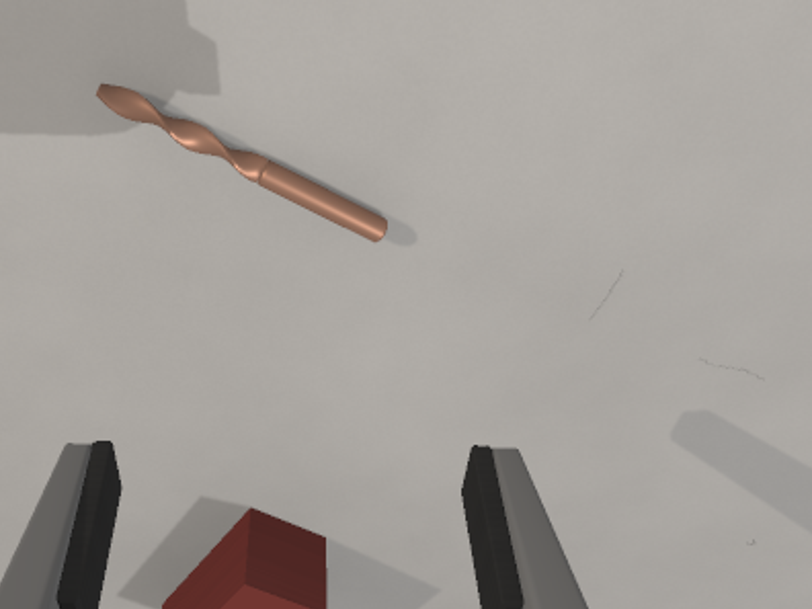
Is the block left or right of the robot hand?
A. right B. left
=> B.
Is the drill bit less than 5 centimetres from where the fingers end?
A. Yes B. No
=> B.
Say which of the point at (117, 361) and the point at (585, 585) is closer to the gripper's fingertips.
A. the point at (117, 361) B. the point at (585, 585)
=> A.
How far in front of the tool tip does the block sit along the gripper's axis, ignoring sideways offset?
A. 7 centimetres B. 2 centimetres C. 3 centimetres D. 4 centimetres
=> D.
